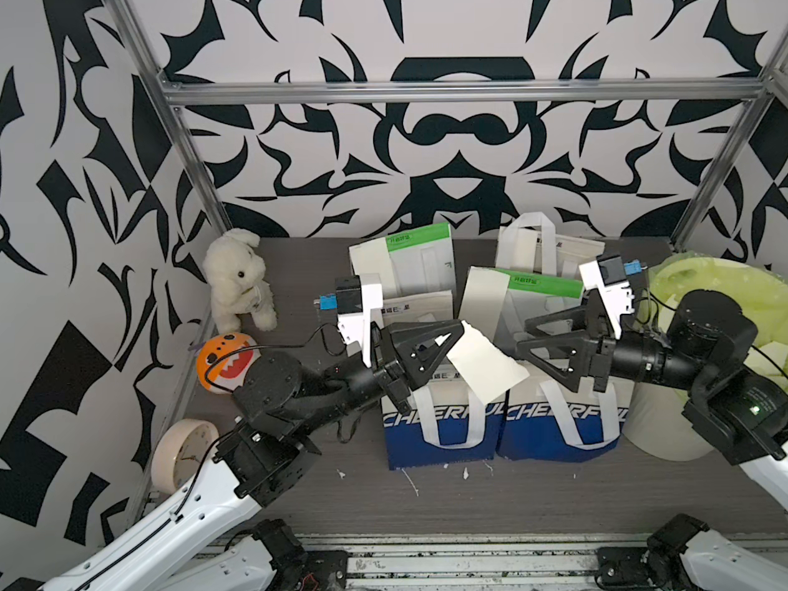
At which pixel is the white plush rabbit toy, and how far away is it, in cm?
(236, 270), 92.8 cm
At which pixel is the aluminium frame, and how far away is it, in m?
(165, 92), 0.944 m
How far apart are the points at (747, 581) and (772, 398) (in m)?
0.26
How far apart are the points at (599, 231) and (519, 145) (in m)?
0.36
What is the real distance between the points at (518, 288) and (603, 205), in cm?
52.9
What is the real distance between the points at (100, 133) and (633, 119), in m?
1.04
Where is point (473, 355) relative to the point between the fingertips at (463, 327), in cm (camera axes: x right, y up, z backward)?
1.2, -3.2, -0.9
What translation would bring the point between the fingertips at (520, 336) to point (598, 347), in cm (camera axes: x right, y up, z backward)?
7.4, -0.7, 5.8
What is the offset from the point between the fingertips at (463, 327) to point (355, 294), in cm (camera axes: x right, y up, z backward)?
-10.8, 3.7, 5.9
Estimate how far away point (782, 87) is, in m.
0.90
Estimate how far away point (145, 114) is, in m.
0.95
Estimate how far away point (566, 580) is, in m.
0.75
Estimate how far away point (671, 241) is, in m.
1.28
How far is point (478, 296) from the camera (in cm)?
82.3
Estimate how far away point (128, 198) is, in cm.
87.8
